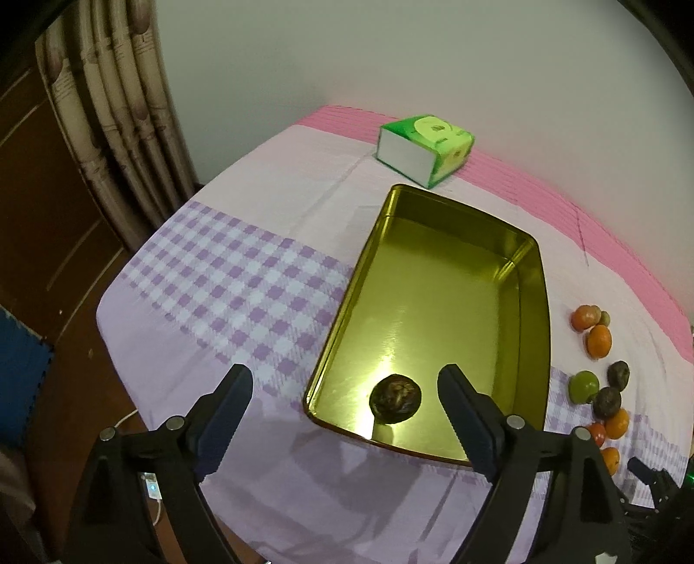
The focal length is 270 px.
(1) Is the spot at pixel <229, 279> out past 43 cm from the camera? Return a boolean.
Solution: false
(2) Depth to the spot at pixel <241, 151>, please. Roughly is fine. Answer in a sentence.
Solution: The distance between the lens and the spot at pixel <241, 151> is 73 cm.
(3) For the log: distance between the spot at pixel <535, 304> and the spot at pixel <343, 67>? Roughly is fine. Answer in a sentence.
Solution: The distance of the spot at pixel <535, 304> from the spot at pixel <343, 67> is about 56 cm.
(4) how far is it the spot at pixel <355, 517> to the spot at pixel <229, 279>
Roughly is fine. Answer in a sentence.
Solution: Between the spot at pixel <355, 517> and the spot at pixel <229, 279>, the distance is 24 cm.
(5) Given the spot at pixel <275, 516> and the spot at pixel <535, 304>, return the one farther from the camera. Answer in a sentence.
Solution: Looking at the spot at pixel <275, 516> and the spot at pixel <535, 304>, the one further back is the spot at pixel <535, 304>.
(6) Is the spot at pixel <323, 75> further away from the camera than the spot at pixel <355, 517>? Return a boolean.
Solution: true
